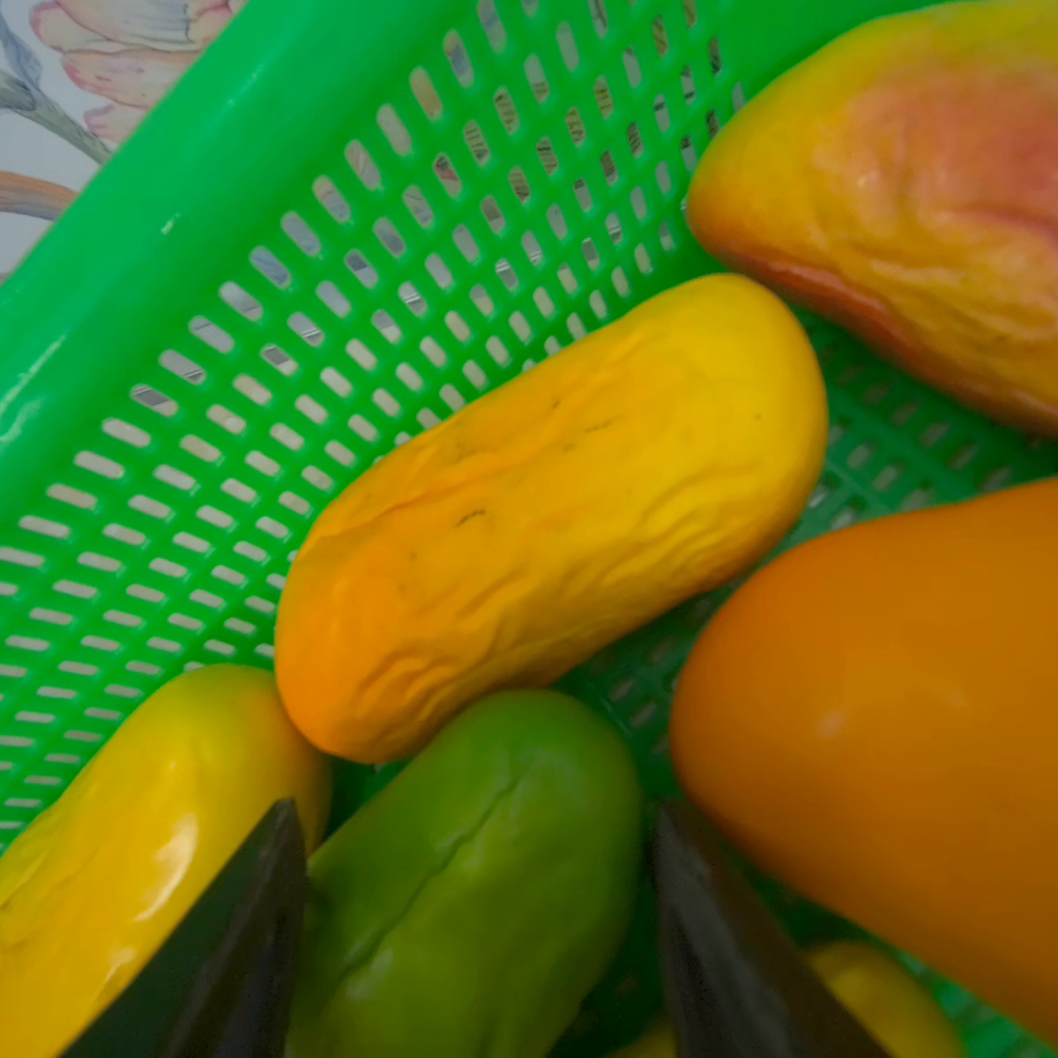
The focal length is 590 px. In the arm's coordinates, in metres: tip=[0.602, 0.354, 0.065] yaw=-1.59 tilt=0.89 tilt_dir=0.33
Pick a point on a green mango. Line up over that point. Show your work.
Green mango: at (475, 879)
Where the gripper would land: (492, 844)
Gap right in the image: about 0.006 m, after correcting for the viewing angle (in raw pixels, the point is left of the landing spot)
Gap up in the image: about -0.001 m
Image right, in the arm's axes = (cos(yaw), sin(yaw)) = (cos(-1.59), sin(-1.59)) = (-0.019, -1.000)
Image up, in the arm's axes = (-sin(yaw), cos(yaw)) = (1.000, -0.019)
Move = gap right * image right + gap up * image up = 0.006 * (-0.019, -1.000) + (-0.001) * (1.000, -0.019) = (-0.001, -0.006) m
Goal = tip + move = (0.602, 0.354) + (-0.001, -0.006) = (0.601, 0.348) m
Length of the move = sqrt((-0.001)^2 + (-0.006)^2) = 0.006 m
Lined up before moving (within 0.02 m)? 0.006 < 0.02, so yes
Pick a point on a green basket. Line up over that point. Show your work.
Green basket: at (393, 196)
Where the gripper would land: (492, 844)
Gap right in the image: about -0.004 m
Gap up in the image: about 0.093 m
Image right, in the arm's axes = (cos(yaw), sin(yaw)) = (cos(-1.59), sin(-1.59)) = (-0.019, -1.000)
Image up, in the arm's axes = (-sin(yaw), cos(yaw)) = (1.000, -0.019)
Move = gap right * image right + gap up * image up = -0.004 * (-0.019, -1.000) + 0.093 * (1.000, -0.019) = (0.093, 0.002) m
Goal = tip + move = (0.602, 0.354) + (0.093, 0.002) = (0.695, 0.356) m
Length of the move = sqrt(0.093^2 + 0.002^2) = 0.093 m
Lined up before moving (within 0.02 m)? 0.093 >= 0.02, so no
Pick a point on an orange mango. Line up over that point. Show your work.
Orange mango: at (1051, 189)
Where the gripper would land: (492, 844)
Gap right in the image: about 0.086 m
Gap up in the image: about 0.080 m
Image right, in the arm's axes = (cos(yaw), sin(yaw)) = (cos(-1.59), sin(-1.59)) = (-0.019, -1.000)
Image up, in the arm's axes = (-sin(yaw), cos(yaw)) = (1.000, -0.019)
Move = gap right * image right + gap up * image up = 0.086 * (-0.019, -1.000) + 0.080 * (1.000, -0.019) = (0.078, -0.088) m
Goal = tip + move = (0.602, 0.354) + (0.078, -0.088) = (0.680, 0.266) m
Length of the move = sqrt(0.078^2 + (-0.088)^2) = 0.118 m
Lined up before moving (within 0.02 m)? 0.118 >= 0.02, so no
